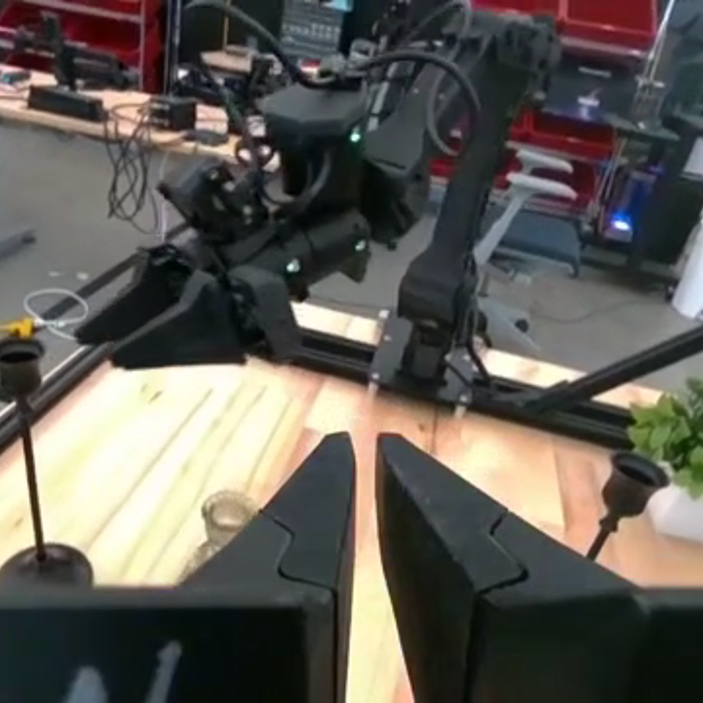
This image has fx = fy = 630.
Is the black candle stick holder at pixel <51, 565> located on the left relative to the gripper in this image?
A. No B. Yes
B
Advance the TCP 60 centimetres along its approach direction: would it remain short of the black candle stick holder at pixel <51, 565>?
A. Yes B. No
B
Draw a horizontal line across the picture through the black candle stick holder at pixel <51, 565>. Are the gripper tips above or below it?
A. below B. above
B
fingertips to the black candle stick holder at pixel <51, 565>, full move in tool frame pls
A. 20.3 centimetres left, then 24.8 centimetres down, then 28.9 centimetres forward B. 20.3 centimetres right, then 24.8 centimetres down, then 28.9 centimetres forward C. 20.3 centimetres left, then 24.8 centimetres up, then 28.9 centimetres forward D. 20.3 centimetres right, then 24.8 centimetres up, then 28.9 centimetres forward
A
